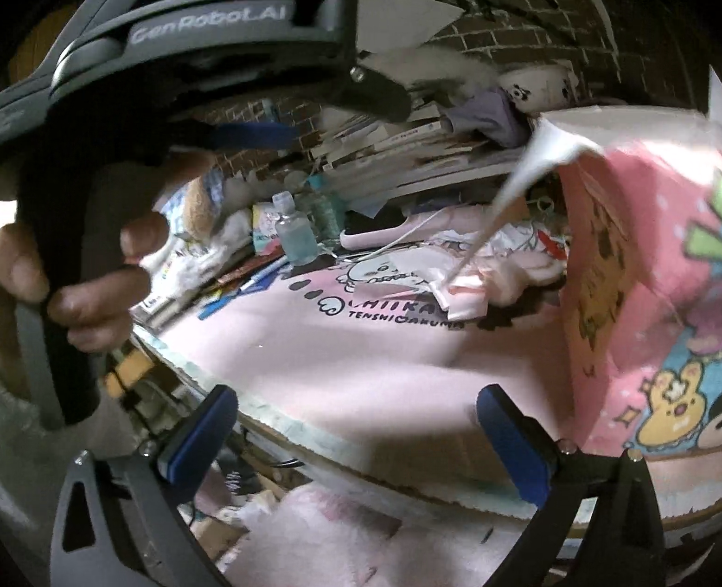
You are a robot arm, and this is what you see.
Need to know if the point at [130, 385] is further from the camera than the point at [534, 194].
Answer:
Yes.
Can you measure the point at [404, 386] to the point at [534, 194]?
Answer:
0.337 m.
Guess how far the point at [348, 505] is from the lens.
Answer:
0.261 m.
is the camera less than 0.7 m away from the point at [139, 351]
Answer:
No.
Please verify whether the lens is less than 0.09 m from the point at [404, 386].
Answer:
No.
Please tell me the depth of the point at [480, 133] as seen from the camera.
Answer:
0.346 m.
